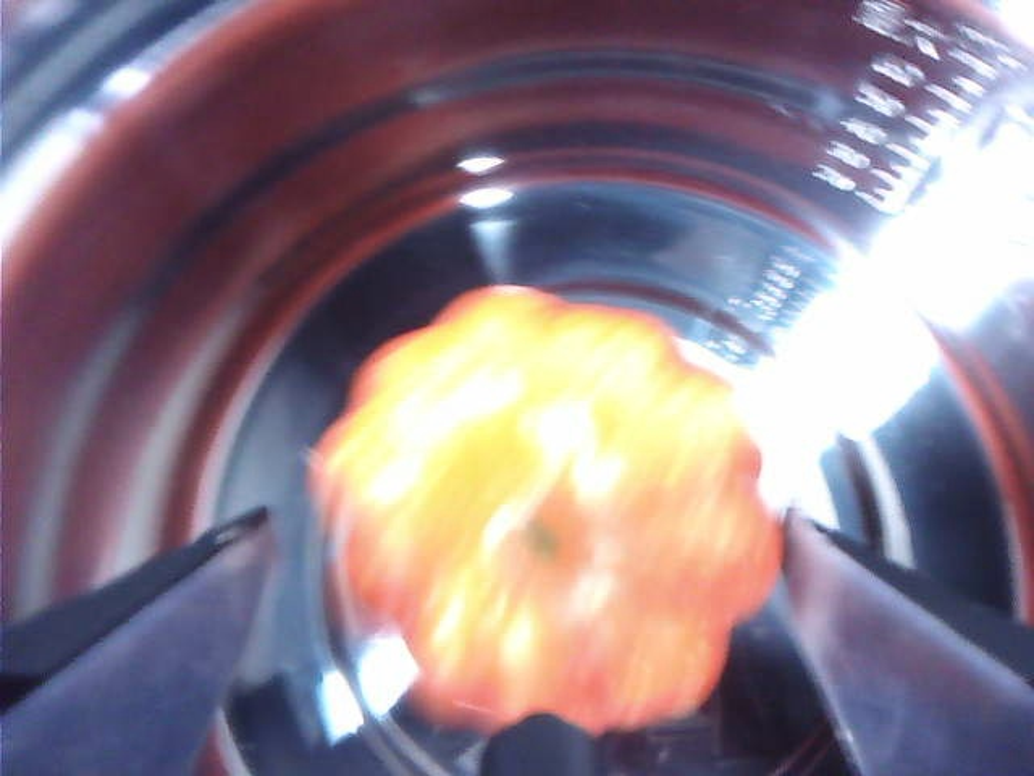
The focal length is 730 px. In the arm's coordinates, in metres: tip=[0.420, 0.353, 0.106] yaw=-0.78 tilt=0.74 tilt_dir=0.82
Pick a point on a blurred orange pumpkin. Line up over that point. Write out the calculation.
Blurred orange pumpkin: at (550, 518)
Where the gripper would land: (529, 526)
Offset right in the image ~ 0.003 m
Offset up in the image ~ -0.003 m
Image right, in the arm's axes = (cos(yaw), sin(yaw)) = (cos(-0.78), sin(-0.78)) = (0.711, -0.703)
Image up, in the arm's axes = (-sin(yaw), cos(yaw)) = (0.703, 0.711)
Move = offset right * image right + offset up * image up = 0.003 * (0.711, -0.703) + (-0.003) * (0.703, 0.711) = (0.000, -0.004) m
Goal = tip + move = (0.420, 0.353) + (0.000, -0.004) = (0.420, 0.349) m
Distance to move = sqrt(0.000**2 + (-0.004)**2) = 0.004 m
Lined up already (within 0.02 m)? 0.004 < 0.02, so yes
